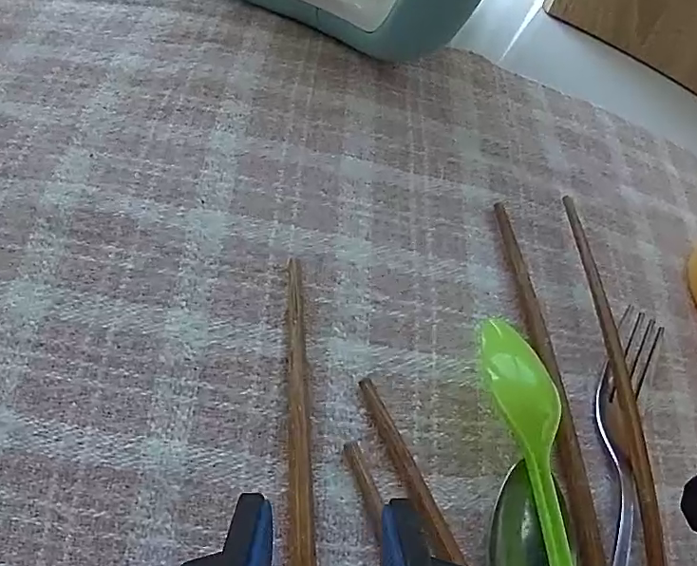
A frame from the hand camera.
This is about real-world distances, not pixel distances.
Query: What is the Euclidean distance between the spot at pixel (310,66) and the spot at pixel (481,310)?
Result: Taking depth into account, the spot at pixel (310,66) and the spot at pixel (481,310) are 13.1 cm apart.
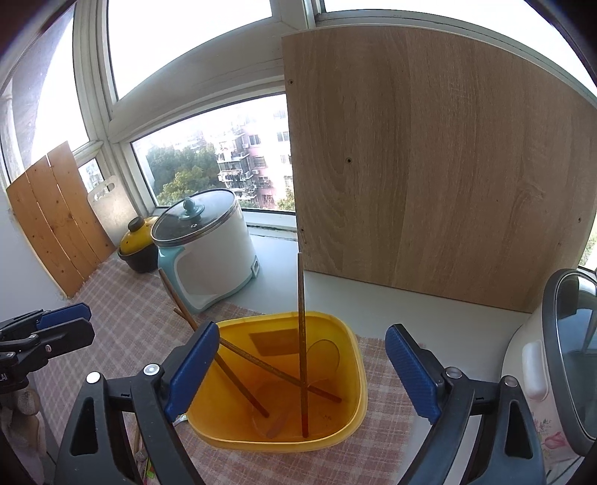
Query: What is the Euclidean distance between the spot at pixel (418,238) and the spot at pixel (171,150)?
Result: Taking depth into account, the spot at pixel (418,238) and the spot at pixel (171,150) are 67.6 cm apart.
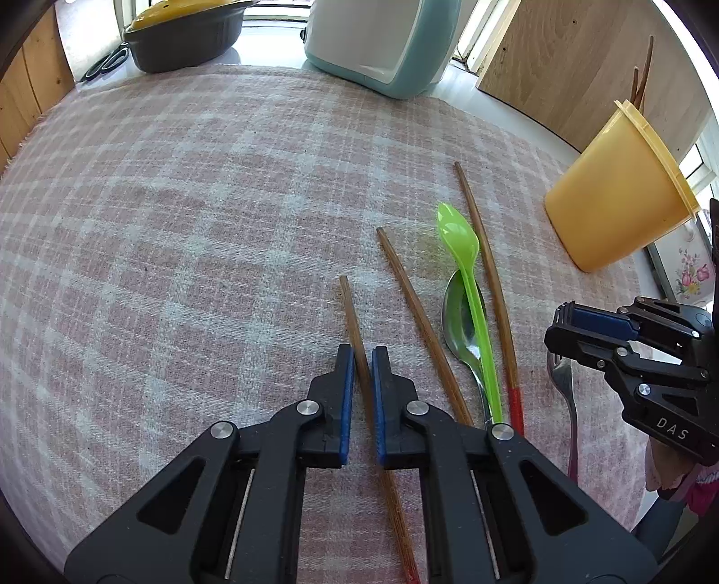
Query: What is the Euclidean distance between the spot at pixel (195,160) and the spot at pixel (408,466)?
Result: Taking depth into account, the spot at pixel (195,160) and the spot at pixel (408,466) are 20.7 cm apart.
